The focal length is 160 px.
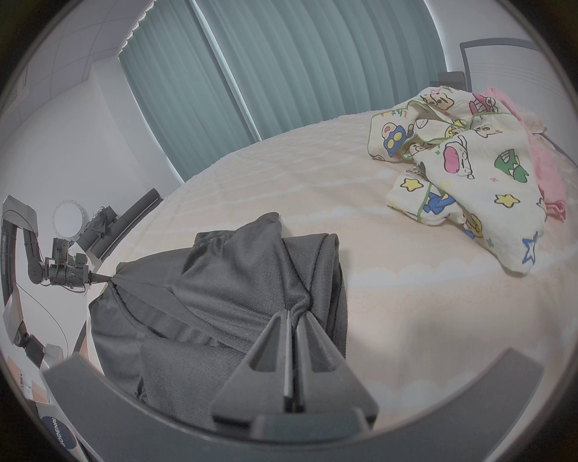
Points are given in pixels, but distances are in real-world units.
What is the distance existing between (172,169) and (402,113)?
2.739 meters

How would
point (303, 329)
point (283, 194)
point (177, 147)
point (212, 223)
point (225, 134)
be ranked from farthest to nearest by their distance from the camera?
point (177, 147) > point (225, 134) > point (212, 223) > point (283, 194) > point (303, 329)

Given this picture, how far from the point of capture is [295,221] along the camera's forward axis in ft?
0.613

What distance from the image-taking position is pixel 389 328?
7.6cm

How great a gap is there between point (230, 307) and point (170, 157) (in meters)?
2.660

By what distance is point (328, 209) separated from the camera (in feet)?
0.590

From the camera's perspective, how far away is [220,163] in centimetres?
100.3

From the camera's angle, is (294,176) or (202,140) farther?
(202,140)

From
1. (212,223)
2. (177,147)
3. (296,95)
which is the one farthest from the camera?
(177,147)

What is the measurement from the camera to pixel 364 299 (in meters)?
0.097

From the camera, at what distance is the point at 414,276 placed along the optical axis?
9.0 centimetres

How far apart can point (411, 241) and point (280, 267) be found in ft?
0.358

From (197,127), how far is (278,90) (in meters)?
1.062

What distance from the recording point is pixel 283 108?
1.204 m

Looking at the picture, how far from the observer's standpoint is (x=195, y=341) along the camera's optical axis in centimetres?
10.7

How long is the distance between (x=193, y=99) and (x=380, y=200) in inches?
83.41

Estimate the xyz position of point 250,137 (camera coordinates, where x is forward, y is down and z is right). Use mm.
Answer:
(1466, -980, -399)

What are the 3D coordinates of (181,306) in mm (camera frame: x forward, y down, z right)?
(134, 79, -112)

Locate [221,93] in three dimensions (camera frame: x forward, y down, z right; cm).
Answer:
(117.3, -138.6, -68.1)

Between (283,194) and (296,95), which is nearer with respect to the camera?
(283,194)

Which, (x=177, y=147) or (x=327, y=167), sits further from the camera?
(x=177, y=147)

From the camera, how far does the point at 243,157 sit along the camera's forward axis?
744 mm

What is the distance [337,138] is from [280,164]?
0.203m
